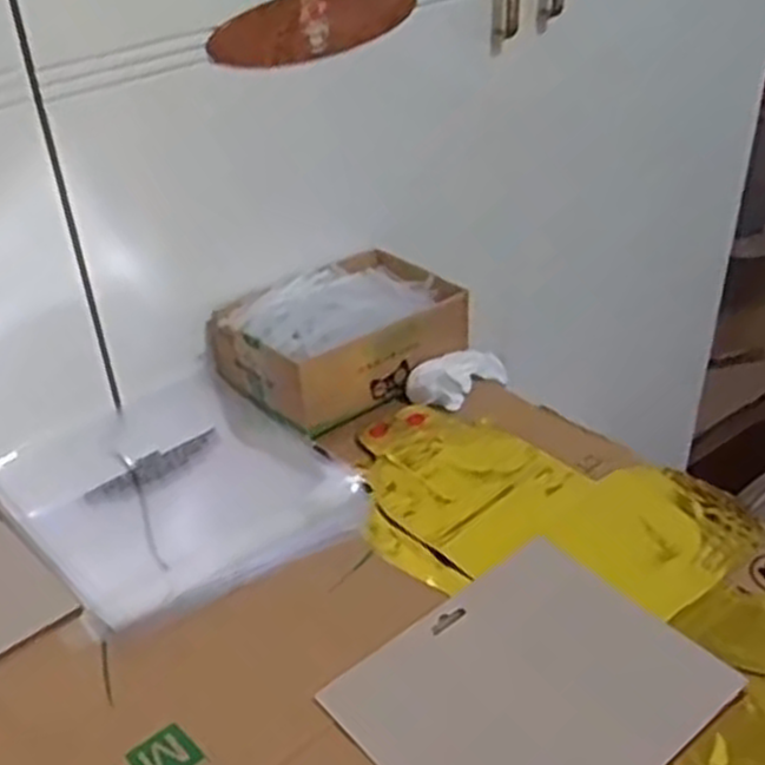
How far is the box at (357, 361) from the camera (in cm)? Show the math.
Edge pixels: (235, 389), (456, 284)
Physical size ≈ 20.5 cm
Size in the image = √((456 - 235)² + (389 - 284)²) = 245 px
Focal length ≈ 940 px
Depth = focal length × physical size / size in the image = 940 × 20.5 / 245 = 78.7 cm
